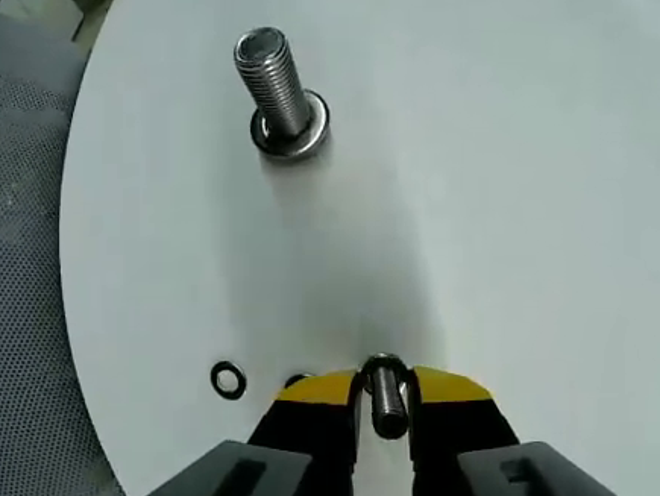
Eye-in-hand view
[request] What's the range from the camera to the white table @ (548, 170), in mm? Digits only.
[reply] 134
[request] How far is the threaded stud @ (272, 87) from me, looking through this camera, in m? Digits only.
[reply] 0.102
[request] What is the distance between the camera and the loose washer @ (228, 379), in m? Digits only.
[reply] 0.139
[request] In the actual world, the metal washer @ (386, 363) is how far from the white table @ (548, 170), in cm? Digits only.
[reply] 12.5
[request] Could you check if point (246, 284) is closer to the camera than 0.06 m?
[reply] no
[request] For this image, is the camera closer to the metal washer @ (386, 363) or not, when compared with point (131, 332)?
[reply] yes
